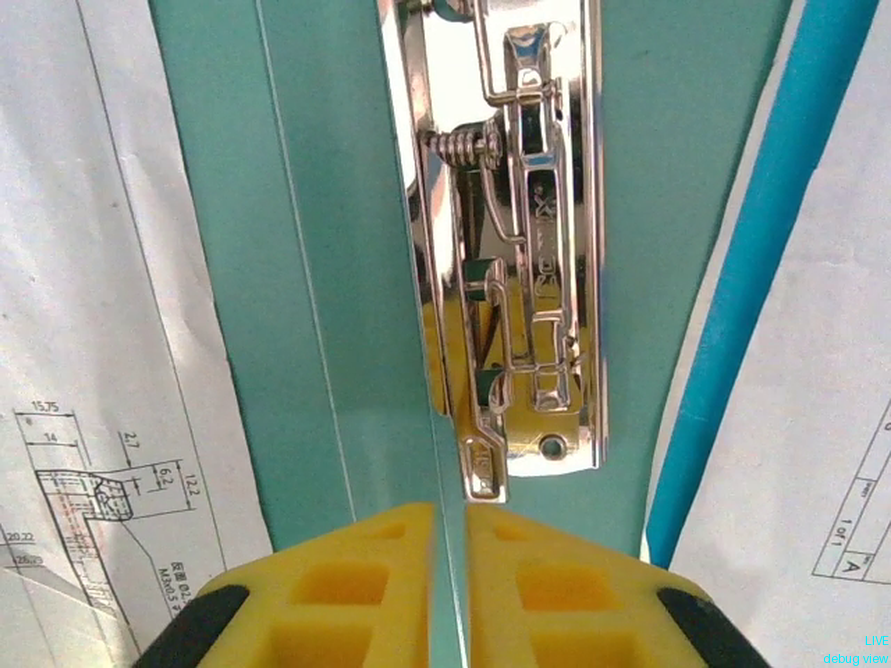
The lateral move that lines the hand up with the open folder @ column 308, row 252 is 2.7 centimeters left.
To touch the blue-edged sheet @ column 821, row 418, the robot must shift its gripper 7.4 centimeters right, 0.8 centimeters up and 2.2 centimeters forward.
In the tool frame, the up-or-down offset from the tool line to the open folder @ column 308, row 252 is 4.0 centimeters up.
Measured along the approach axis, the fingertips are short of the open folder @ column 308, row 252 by 3.0 centimeters.
